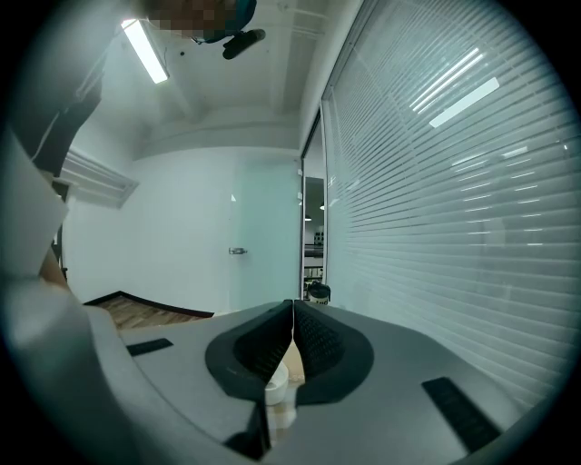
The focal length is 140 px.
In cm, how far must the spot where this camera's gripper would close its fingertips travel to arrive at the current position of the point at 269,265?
174.5

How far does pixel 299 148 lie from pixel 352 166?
1.761 metres

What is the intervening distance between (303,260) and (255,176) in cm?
133.6

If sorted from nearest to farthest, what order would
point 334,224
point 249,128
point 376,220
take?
point 376,220
point 334,224
point 249,128

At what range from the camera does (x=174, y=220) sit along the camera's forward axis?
5.524ft

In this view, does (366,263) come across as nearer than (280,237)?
Yes

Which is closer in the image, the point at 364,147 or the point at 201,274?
the point at 364,147

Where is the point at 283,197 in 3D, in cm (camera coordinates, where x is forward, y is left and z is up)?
(183.6, 11.4, 46.3)

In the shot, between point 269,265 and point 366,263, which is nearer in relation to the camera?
point 366,263

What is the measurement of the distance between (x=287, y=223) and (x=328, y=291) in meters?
1.338

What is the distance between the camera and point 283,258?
180.4 centimetres

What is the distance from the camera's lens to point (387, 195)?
0.398 meters

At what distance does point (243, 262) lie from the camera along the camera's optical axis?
1.743 meters

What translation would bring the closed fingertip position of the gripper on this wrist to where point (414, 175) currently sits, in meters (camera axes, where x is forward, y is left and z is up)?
(0.181, -0.345, 0.207)

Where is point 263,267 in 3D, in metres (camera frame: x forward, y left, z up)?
(1.769, 0.377, -0.482)

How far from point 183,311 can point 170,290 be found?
40.6cm

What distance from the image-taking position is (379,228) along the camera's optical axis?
0.438m

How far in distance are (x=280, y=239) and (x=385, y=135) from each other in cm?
157.8

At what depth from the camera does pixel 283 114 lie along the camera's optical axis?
2113 mm

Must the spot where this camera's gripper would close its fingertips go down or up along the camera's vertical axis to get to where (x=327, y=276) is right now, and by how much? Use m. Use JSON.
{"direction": "down", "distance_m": 0.227}

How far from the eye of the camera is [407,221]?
32.1cm

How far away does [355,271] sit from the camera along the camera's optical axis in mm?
559

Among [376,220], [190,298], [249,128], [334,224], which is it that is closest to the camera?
[376,220]

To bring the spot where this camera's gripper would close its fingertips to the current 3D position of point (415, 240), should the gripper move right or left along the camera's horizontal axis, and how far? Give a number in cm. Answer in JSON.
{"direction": "right", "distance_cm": 33.7}

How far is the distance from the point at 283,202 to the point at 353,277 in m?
1.451

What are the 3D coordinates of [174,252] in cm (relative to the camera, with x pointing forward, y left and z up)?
(166.7, 175.3, -31.0)

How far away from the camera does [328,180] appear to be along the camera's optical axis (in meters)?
0.859
